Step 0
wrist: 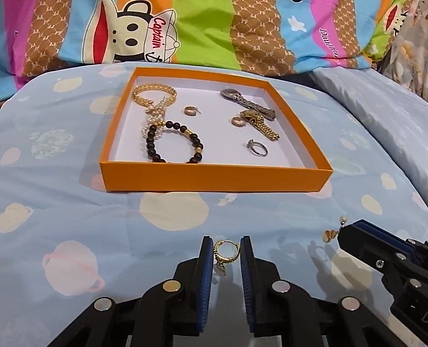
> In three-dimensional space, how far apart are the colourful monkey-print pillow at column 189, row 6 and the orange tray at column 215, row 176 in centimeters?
45.3 centimetres.
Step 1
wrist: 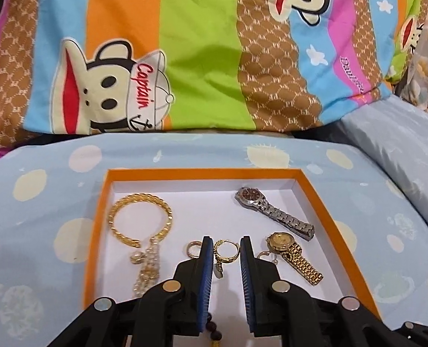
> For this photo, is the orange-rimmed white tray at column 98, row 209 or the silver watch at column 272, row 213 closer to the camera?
The orange-rimmed white tray.
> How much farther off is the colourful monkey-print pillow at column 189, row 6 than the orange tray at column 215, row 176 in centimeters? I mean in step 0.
23.4 centimetres.
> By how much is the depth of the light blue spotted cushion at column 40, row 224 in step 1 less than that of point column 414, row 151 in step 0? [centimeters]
14.0 centimetres.
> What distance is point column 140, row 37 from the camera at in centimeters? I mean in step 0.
40.2 centimetres.
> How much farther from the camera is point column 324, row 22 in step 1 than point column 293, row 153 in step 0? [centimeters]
18.1 centimetres.
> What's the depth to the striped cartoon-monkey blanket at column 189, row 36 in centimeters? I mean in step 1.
34.6 centimetres.
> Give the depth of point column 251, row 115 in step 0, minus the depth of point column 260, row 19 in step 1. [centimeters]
-10.5 centimetres.
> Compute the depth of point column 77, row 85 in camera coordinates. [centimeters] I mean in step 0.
29.1 centimetres.
